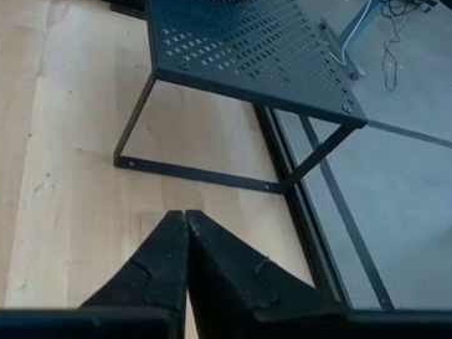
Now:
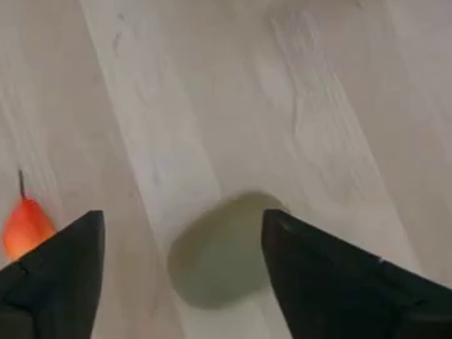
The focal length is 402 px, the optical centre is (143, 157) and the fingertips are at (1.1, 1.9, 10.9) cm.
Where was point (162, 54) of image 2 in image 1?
[64, 207]
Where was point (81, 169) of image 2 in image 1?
out of view
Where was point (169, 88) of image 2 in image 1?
[59, 231]
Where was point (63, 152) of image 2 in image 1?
out of view
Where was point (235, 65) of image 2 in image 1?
[109, 235]
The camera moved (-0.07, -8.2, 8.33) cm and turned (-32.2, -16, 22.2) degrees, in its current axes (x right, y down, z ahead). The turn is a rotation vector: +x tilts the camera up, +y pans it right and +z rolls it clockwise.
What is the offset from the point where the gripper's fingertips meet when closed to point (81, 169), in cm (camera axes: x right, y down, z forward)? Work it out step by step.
Match in image 1: out of view, so can't triangulate
Depth by eye ~ 24.8 cm
Right of the camera = (x - centre x) * depth / focal length = (81 - 143) * 24.8 / 402 = -3.8 cm
Down from the camera = (y - centre y) * depth / focal length = (169 - 157) * 24.8 / 402 = 0.7 cm
From the fingertips = (right, down, depth) - fingertips = (-3.8, 0.7, 24.8) - (1.1, 1.9, 10.9) = (-4.9, -1.2, 13.9) cm
Would the fingertips close on that exact spot? no
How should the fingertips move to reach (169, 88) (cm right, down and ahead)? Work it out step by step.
Match in image 1: (59, 231)
Lens distortion: small
With the camera's turn undone = (59, 231) rotated by (32.2, 16, -22.2) degrees = (161, 7)
Parallax in y = 7 - 88 = -81 px
Pixels from centre = 7 - 157 = -150 px
Depth = (focal length * move down - pixels from centre * move ahead) / parallax = (402 * (-8.2) - (-150) * 8.33) / (-81) = (-3296.4 - (-1249.5)) / (-81) = -2046.9 / (-81) = 25.3 cm
Right of the camera = (x - centre x) * depth / focal length = (169 - 143) * 25.3 / 402 = 1.6 cm
Down from the camera = (y - centre y) * depth / focal length = (88 - 157) * 25.3 / 402 = -4.3 cm
From the fingertips = (right, down, depth) - fingertips = (1.6, -4.3, 25.3) - (1.1, 1.9, 10.9) = (0.5, -6.2, 14.4) cm
Would the fingertips close on that exact spot? no
